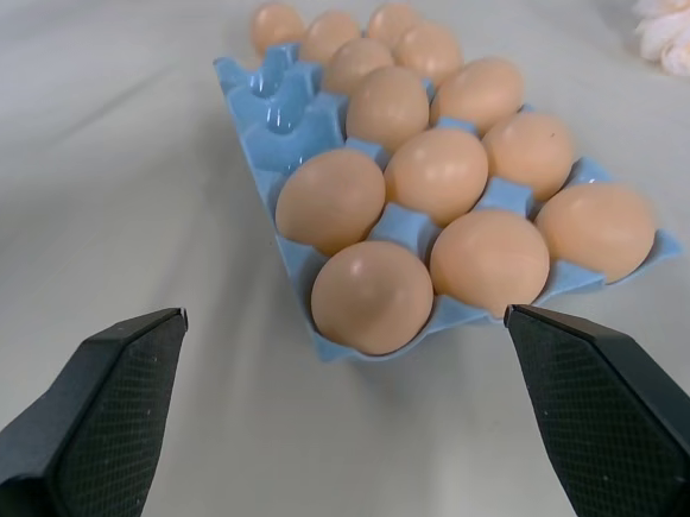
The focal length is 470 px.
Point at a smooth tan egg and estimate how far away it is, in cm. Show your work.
Location: (372, 297)
Endpoints: (318, 276), (427, 316)
Apparent span = sqrt((427 - 318)**2 + (316 - 276)**2) = 116 px
Physical span ~ 2.8 cm
Distance = focal length * physical span / apparent span = 470 * 2.8 / 116 = 11.3 cm
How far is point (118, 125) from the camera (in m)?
0.22
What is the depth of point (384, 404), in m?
0.12
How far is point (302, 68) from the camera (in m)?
0.19
